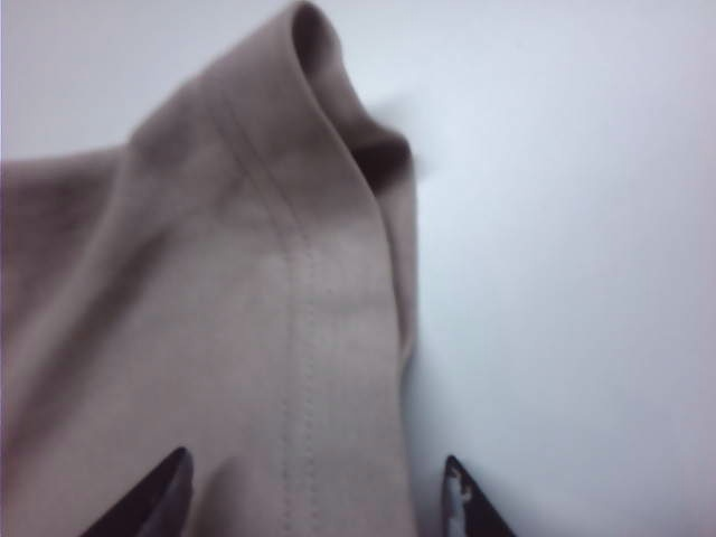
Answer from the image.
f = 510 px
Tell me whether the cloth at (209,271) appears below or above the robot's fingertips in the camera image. above
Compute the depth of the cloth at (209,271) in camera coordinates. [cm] 12.5cm
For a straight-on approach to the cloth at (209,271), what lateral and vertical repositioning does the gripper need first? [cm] left 3.0cm, then up 1.5cm
